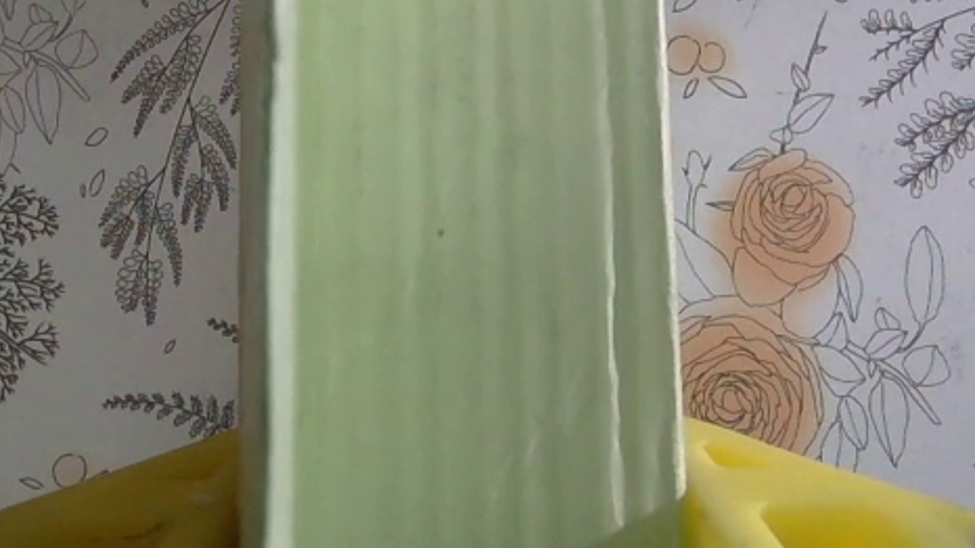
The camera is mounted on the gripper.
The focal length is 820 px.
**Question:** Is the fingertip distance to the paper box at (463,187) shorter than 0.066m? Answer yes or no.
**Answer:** Yes

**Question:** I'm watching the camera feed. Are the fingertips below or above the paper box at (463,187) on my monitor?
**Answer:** Below

